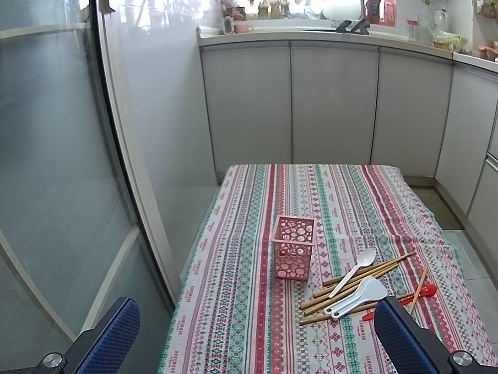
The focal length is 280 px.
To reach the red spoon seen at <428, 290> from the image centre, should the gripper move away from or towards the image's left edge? away from
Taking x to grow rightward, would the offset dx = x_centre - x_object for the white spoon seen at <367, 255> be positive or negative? negative
